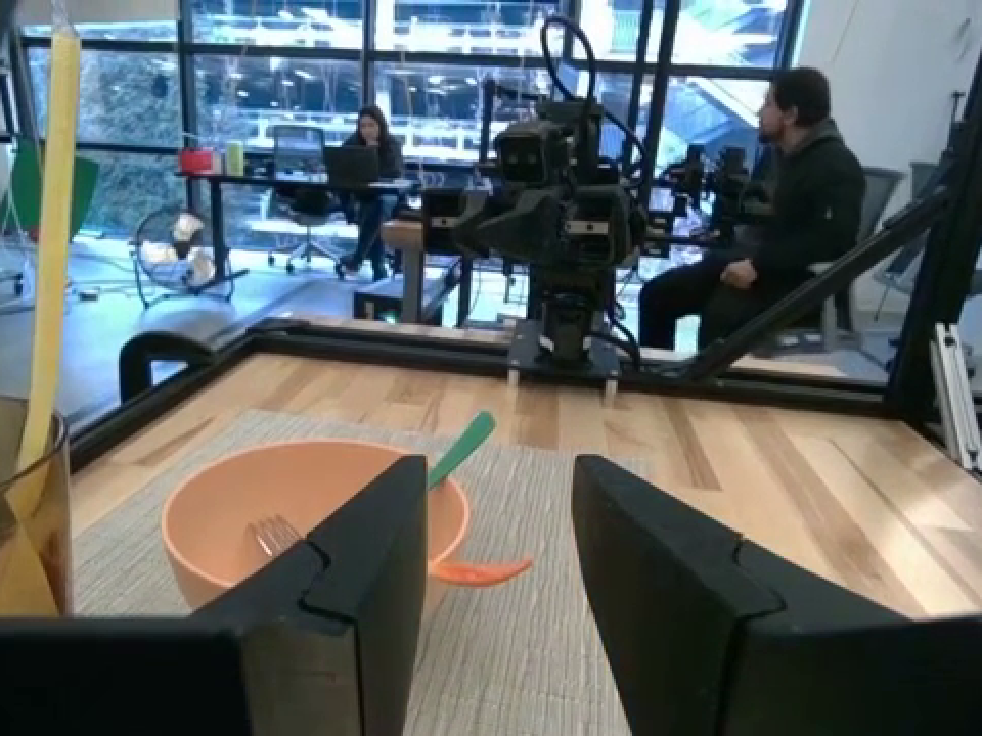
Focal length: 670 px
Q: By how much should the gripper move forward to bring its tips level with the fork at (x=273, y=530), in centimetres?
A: 22.2 centimetres
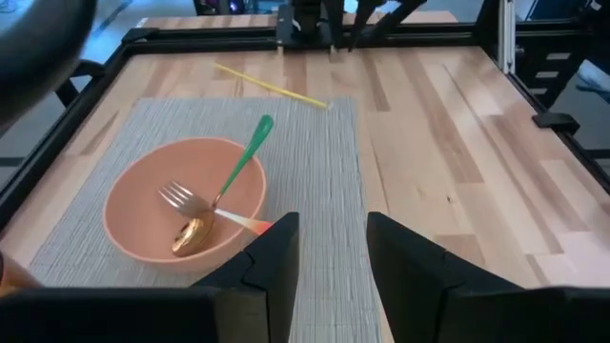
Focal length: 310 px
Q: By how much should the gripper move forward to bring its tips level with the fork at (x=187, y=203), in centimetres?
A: 20.4 centimetres
